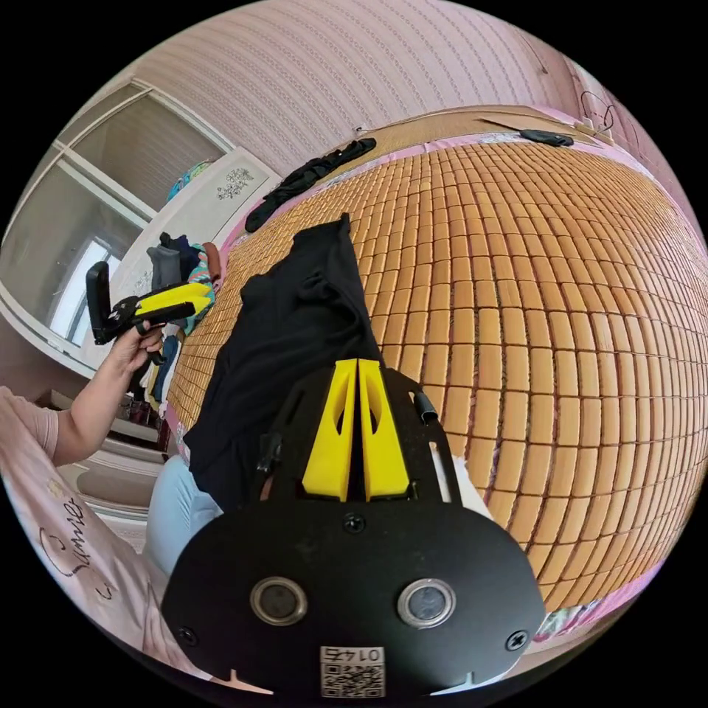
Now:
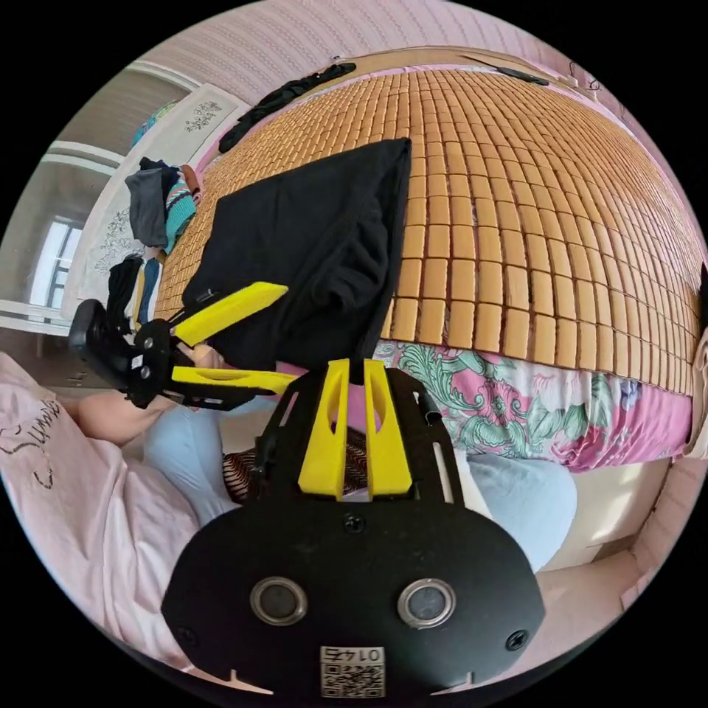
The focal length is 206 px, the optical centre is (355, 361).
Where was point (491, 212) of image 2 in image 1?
[513, 467]
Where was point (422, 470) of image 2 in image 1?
on the gripper
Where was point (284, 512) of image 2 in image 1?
on the gripper
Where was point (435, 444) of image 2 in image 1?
on the gripper
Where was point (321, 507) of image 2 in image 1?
on the gripper
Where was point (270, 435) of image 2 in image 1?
on the gripper
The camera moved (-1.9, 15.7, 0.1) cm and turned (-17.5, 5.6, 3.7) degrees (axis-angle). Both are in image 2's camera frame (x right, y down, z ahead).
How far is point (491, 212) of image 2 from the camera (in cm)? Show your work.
Match in image 1: (513, 467)
Lens distortion: too large to triangulate
Depth by eye ≈ 12.7 cm
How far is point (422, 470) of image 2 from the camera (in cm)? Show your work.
Match in image 1: it moves with the camera, so can't triangulate
Depth by eye ≈ 6.1 cm
